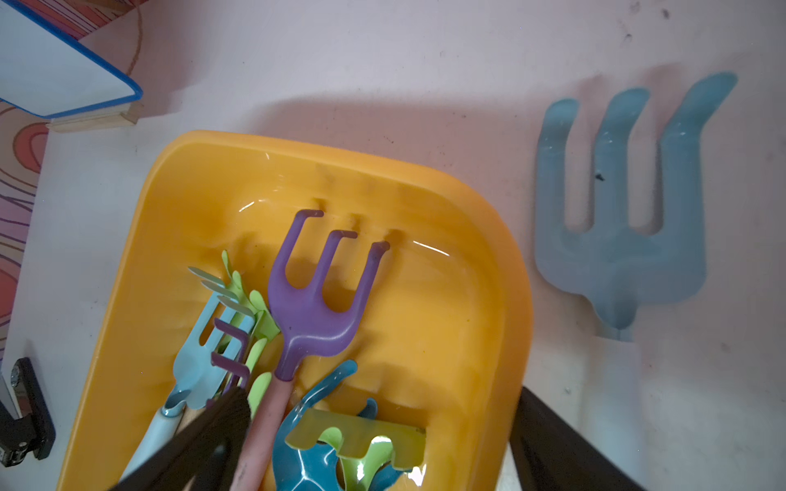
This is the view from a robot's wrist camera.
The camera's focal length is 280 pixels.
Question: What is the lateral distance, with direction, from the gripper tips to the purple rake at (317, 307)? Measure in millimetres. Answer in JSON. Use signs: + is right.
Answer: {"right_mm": -40}

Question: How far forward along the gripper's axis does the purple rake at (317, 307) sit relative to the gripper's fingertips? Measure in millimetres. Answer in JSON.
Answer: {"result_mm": 70}

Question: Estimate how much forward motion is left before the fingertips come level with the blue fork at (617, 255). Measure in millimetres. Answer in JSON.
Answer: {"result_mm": 54}

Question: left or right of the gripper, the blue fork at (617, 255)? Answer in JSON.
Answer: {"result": "right"}

